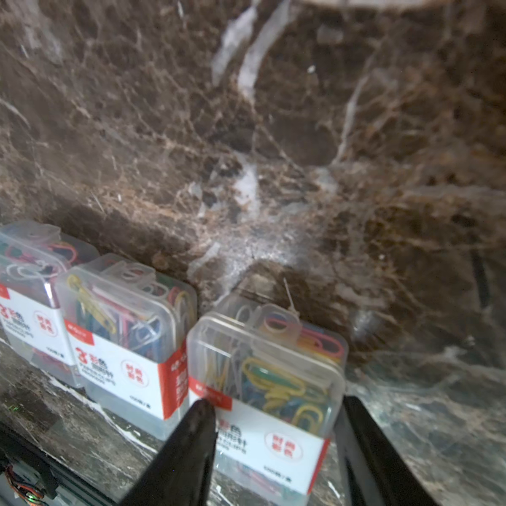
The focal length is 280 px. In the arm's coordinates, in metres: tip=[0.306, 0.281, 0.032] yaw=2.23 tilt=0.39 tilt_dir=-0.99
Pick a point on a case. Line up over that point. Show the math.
Case: pixel (22, 254)
Where the gripper would land: (277, 412)
Gap right in the image ≈ -0.117 m
Gap up in the image ≈ 0.035 m
Image right, in the arm's axes = (cos(yaw), sin(yaw)) = (cos(2.23), sin(2.23)) = (-0.612, 0.790)
Image up, in the arm's axes = (-sin(yaw), cos(yaw)) = (-0.790, -0.612)
Move = gap right · image right + gap up · image up = -0.117 · (-0.612, 0.790) + 0.035 · (-0.790, -0.612) = (0.044, -0.114) m
New position = tip + move = (0.306, 0.281) + (0.044, -0.114) = (0.350, 0.167) m
Distance to move = √(0.044² + (-0.114)²) = 0.122 m
Already lined up (within 0.02 m)? 0.122 ≥ 0.02, so no
